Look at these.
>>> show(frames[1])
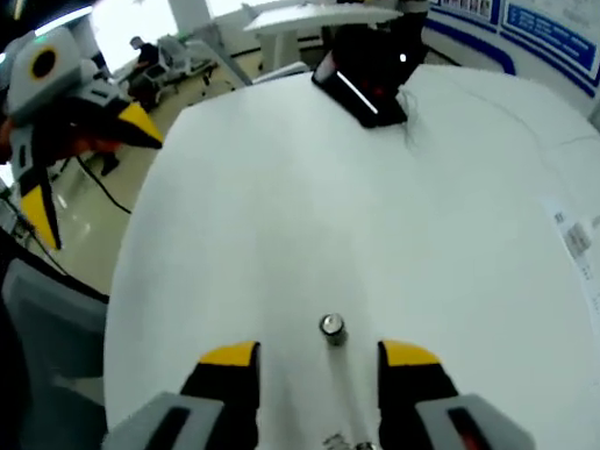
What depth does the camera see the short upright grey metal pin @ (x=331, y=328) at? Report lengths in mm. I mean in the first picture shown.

129 mm

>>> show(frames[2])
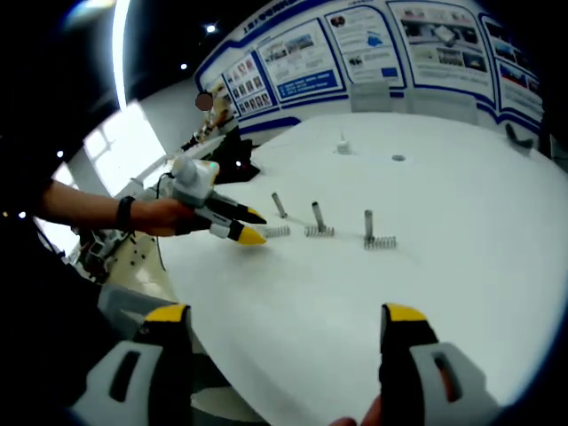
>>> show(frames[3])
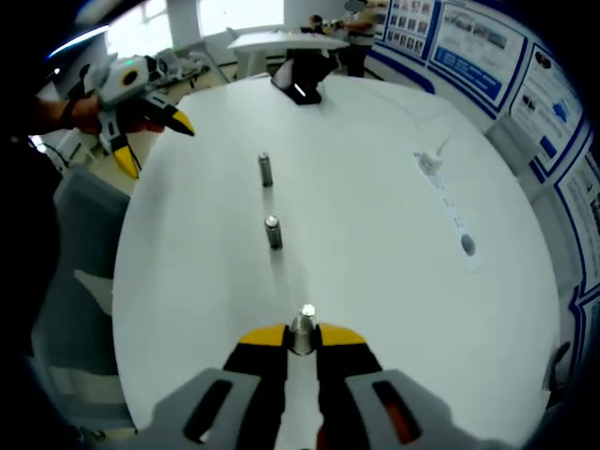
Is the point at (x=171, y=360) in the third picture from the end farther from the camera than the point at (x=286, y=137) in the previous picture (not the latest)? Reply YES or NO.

NO

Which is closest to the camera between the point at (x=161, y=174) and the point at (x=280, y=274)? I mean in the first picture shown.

the point at (x=280, y=274)

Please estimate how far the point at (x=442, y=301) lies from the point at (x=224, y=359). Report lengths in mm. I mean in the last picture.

287 mm

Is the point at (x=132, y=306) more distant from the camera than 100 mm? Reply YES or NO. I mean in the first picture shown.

YES

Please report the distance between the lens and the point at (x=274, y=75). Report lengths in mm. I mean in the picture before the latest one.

2164 mm

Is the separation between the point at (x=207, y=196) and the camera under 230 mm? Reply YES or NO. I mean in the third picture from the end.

NO

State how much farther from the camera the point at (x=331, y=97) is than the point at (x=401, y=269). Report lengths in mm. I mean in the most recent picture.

213 mm

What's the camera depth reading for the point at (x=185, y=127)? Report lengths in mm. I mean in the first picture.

440 mm

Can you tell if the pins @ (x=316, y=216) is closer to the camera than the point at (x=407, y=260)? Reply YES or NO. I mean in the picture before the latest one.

NO

